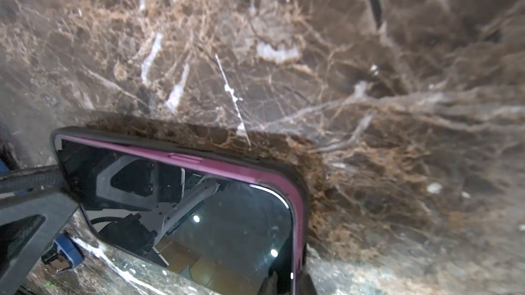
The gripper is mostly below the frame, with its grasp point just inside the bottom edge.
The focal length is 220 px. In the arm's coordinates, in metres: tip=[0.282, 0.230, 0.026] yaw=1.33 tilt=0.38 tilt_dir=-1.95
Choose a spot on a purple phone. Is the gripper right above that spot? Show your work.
Purple phone: at (206, 213)
Spot straight below the gripper: (285, 285)
Offset right in the image ≈ -0.038 m
Offset up in the image ≈ 0.025 m
Image right, in the arm's axes = (cos(yaw), sin(yaw)) = (cos(1.33), sin(1.33)) = (0.238, 0.971)
Image up, in the arm's axes = (-sin(yaw), cos(yaw)) = (-0.971, 0.238)
Move = offset right × image right + offset up × image up = -0.038 × (0.238, 0.971) + 0.025 × (-0.971, 0.238) = (-0.033, -0.031) m
New position = tip + move = (0.282, 0.230) + (-0.033, -0.031) = (0.249, 0.199) m
Distance to move = √((-0.033)² + (-0.031)²) = 0.045 m
Lined up (within 0.02 m)? 0.045 ≥ 0.02, so no
